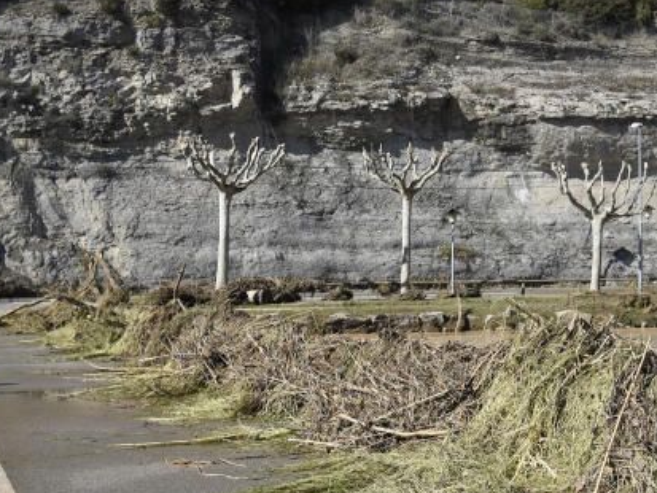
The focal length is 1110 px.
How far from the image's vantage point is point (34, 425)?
40.5 ft

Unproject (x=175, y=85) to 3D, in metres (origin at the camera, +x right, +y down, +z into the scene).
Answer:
(-6.06, -6.52, 45.75)

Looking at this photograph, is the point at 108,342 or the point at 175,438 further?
the point at 108,342

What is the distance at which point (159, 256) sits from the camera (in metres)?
44.7

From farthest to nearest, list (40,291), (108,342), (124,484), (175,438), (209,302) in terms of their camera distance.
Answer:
(40,291) > (209,302) > (108,342) > (175,438) > (124,484)

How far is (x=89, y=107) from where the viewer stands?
4513cm

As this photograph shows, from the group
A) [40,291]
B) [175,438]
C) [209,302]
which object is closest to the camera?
[175,438]

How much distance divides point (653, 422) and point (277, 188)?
39774 millimetres

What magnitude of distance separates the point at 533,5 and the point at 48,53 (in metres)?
22.6

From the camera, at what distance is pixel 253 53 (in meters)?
46.8

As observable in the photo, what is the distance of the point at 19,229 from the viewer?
145 ft

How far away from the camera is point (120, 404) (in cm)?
1390

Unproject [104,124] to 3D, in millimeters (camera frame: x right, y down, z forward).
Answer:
(-8731, -4814, 45166)

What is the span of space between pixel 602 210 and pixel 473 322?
18.2 m

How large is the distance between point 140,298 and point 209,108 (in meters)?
20.0

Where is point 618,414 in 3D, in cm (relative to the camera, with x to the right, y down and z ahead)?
(183, 106, 685)

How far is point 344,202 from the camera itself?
4618 cm

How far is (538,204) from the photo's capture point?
47393mm

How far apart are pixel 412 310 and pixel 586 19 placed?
1112 inches

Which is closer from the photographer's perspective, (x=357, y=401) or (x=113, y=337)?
(x=357, y=401)

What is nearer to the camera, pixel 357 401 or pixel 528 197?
pixel 357 401

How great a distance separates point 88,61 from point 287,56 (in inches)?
330

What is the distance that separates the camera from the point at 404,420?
29.8ft
